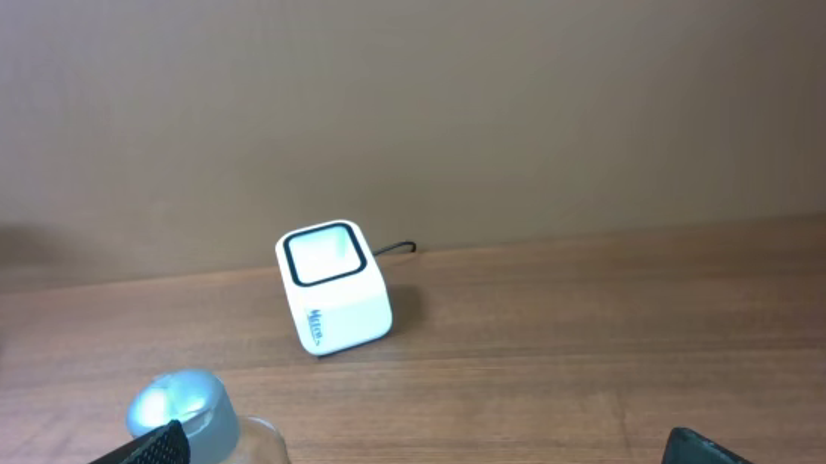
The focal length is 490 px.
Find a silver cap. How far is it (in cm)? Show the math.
Position in the image: (185, 398)
Edge pixels: (148, 387), (233, 448)
Size in pixels = √((233 − 148)² + (448 − 387)²) = 105 px
Real size ≈ 3.5 cm
Depth = focal length × real size ÷ size in pixels = 490 × 3.5 ÷ 105 = 16.3 cm
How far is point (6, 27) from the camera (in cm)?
56.5
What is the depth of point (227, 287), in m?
0.64
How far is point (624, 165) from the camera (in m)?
0.56
